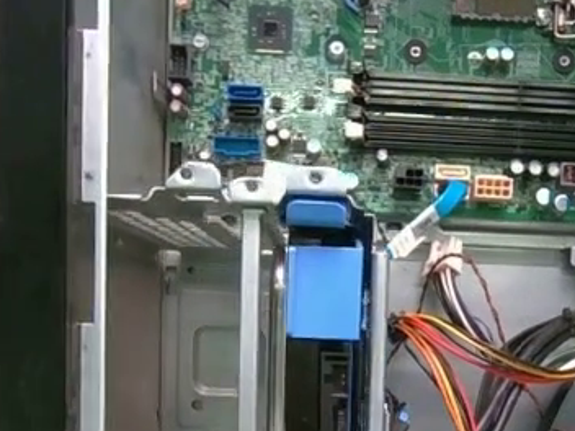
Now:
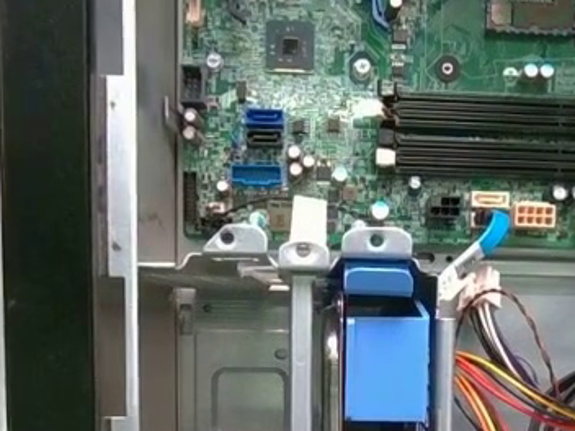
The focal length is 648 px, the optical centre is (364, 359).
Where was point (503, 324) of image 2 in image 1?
[462, 287]
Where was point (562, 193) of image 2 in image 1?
[520, 167]
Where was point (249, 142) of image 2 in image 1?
[231, 116]
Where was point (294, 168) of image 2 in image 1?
[271, 140]
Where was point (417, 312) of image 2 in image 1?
[353, 244]
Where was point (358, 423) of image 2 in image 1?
[298, 340]
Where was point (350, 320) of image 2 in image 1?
[292, 248]
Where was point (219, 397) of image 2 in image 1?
[200, 353]
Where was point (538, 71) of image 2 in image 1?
[498, 54]
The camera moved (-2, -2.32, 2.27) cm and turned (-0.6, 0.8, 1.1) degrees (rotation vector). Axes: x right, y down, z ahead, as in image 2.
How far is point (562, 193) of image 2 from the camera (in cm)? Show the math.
Same point in image 1: (520, 167)
Lens distortion: small
Corrected for the turn = (520, 167) rotated by (0.6, -0.8, -1.1) degrees = (507, 157)
Parallax in x = 507 − 562 = -55 px
Pixels from centre = 507 − 364 = 143 px
Depth = (focal length × move right − pixels from centre × move ahead) ÷ parallax = (648 × (-2) − 143 × 2.27) ÷ (-55) = (-1296 − 324.61) ÷ (-55) = -1620.61 ÷ (-55) = 29.5 cm
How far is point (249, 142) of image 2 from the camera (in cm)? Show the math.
Same point in image 1: (231, 116)
Lens distortion: small
Corrected for the turn = (231, 116) rotated by (0.6, -0.8, -1.1) degrees = (216, 110)
Parallax in x = 216 − 249 = -33 px
Pixels from centre = 216 − 364 = -148 px
Depth = (focal length × move right − pixels from centre × move ahead) ÷ parallax = (648 × (-2) − (-148) × 2.27) ÷ (-33) = (-1296 − (-335.96)) ÷ (-33) = -960.04 ÷ (-33) = 29.1 cm
